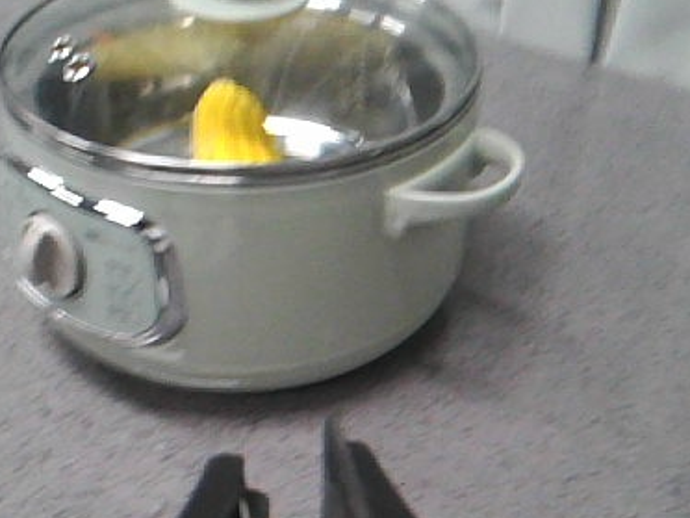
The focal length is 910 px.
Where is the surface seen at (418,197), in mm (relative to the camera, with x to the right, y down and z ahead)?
(31, -26, 388)

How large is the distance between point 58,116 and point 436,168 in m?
0.19

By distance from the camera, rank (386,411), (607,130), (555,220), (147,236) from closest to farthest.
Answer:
(147,236)
(386,411)
(555,220)
(607,130)

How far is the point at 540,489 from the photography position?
0.42 metres

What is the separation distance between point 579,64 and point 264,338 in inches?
18.79

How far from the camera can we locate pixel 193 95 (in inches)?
21.32

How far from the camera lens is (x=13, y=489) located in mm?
404

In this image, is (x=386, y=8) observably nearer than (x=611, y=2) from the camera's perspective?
Yes

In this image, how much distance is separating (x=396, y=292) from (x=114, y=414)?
151 mm

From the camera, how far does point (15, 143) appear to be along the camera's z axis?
40.7cm

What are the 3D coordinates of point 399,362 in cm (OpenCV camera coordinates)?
(2.9, 5.5, 48.4)

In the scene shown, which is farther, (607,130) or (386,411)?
(607,130)

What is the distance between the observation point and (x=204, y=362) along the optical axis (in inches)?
16.35

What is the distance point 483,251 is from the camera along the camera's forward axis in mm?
568

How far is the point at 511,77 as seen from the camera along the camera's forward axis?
75.6cm

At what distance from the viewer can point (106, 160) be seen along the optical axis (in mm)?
373

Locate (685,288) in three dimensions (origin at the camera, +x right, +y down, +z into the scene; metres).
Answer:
(0.196, 0.017, 0.549)

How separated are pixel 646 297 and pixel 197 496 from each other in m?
0.48

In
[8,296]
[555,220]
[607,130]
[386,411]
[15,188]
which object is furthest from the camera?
[607,130]

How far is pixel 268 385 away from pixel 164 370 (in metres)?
0.05

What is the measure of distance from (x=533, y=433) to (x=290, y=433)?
0.385ft

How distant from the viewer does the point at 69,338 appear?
1.448ft

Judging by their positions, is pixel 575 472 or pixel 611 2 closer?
pixel 575 472
